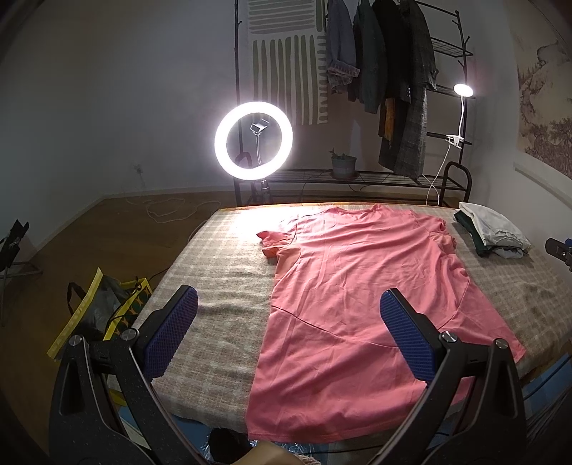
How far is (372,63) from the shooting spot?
712mm

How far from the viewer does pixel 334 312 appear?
0.348 meters

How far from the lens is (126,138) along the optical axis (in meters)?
1.560

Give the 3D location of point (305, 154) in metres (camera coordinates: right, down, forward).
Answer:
(0.142, -0.536, 1.566)

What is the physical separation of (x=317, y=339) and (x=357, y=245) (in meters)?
0.264

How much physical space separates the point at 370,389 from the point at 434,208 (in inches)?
26.40

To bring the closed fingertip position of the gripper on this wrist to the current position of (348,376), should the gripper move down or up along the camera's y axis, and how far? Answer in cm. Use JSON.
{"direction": "down", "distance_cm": 16.7}

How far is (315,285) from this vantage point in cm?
41.0

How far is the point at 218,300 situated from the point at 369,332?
0.277 metres

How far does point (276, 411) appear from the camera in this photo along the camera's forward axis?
20.7 centimetres

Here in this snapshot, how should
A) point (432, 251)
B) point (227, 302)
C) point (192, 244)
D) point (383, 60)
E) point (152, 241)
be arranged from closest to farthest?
point (227, 302), point (432, 251), point (192, 244), point (383, 60), point (152, 241)

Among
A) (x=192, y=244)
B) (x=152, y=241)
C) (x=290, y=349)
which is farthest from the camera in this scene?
(x=152, y=241)

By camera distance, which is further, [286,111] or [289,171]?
[289,171]

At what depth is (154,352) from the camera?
6.3 cm

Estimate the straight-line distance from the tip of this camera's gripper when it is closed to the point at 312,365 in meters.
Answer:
0.206

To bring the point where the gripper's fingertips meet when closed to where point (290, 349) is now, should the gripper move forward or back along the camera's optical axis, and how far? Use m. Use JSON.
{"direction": "forward", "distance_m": 0.159}

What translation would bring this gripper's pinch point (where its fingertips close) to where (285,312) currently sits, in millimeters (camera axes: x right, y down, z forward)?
(-2, 108, 217)

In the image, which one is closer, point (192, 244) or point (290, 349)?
point (290, 349)

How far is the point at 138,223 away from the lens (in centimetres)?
136.1

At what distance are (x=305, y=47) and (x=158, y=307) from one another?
4.104 ft

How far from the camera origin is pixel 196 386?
0.792ft

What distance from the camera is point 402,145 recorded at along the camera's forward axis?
3.075 feet

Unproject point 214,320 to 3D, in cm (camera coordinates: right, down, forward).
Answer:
(-12.8, 16.6, 35.4)

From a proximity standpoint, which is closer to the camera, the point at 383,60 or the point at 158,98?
the point at 383,60

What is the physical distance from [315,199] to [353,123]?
63.2 centimetres

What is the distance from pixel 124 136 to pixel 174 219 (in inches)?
44.40

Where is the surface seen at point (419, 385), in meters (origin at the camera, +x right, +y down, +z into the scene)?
(0.180, 0.215, 0.201)
